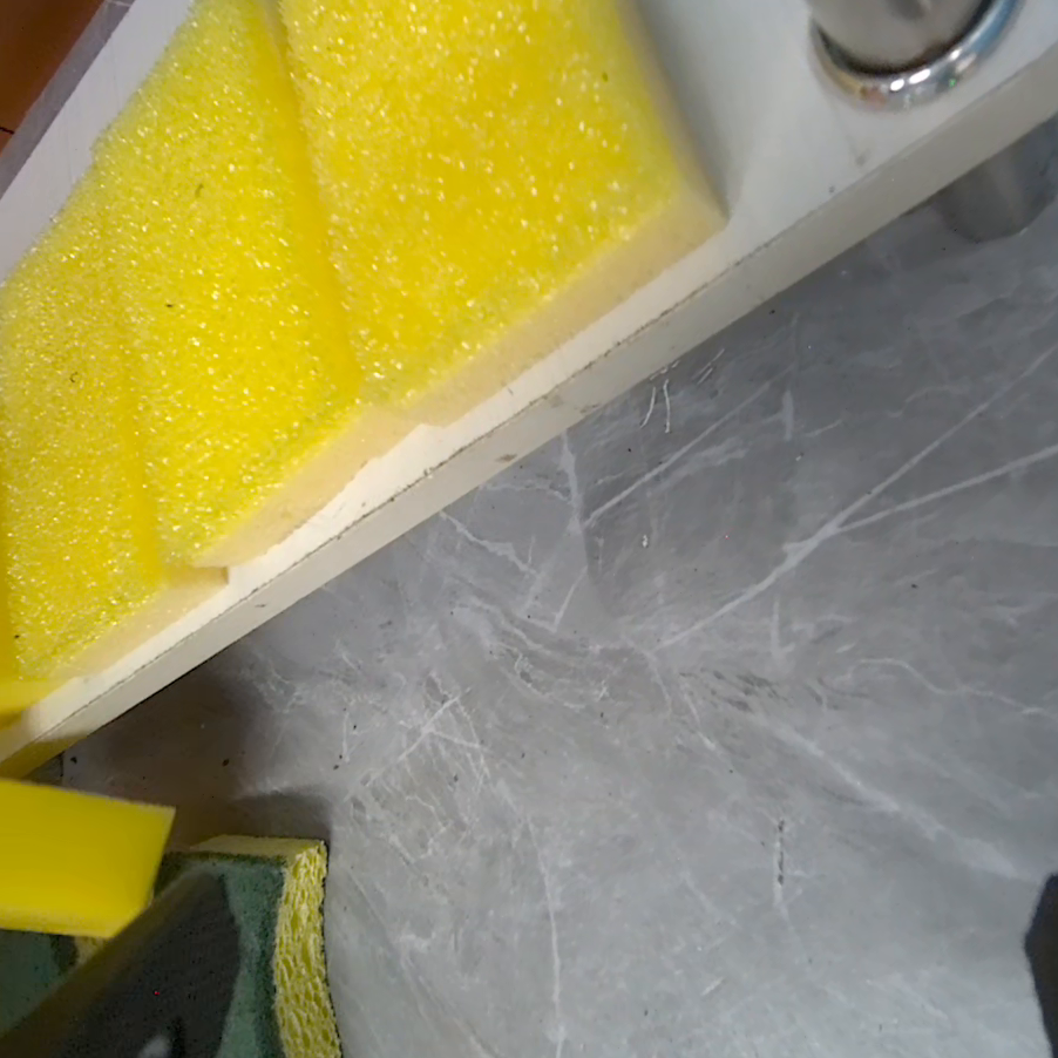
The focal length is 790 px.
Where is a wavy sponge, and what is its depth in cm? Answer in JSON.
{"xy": [258, 424], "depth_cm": 15.9}
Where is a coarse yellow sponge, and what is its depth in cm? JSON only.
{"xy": [508, 175], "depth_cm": 12.8}
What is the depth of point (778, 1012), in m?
0.18
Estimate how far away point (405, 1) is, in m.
0.15
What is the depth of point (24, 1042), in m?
0.07
